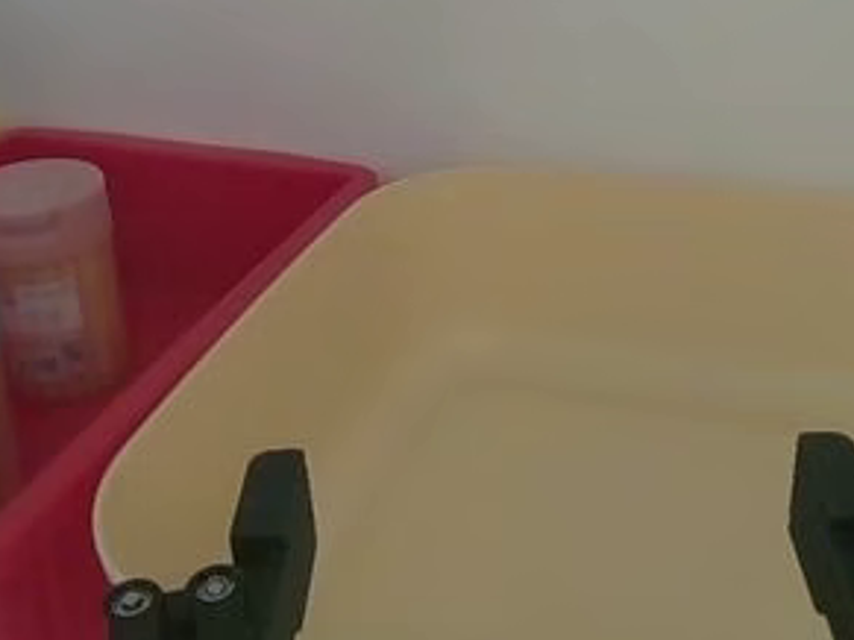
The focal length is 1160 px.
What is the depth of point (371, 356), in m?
0.424
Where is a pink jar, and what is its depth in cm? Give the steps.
Location: (42, 242)
Endpoints: (27, 164), (74, 397)
Apparent size = √((74 − 27)² + (397 − 164)²) = 238 px
Physical size ≈ 8.8 cm
Distance from the camera = focal length × physical size ÷ apparent size = 1160 × 8.8 ÷ 238 = 42.9 cm
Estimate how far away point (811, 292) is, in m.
0.420
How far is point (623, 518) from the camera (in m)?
0.371
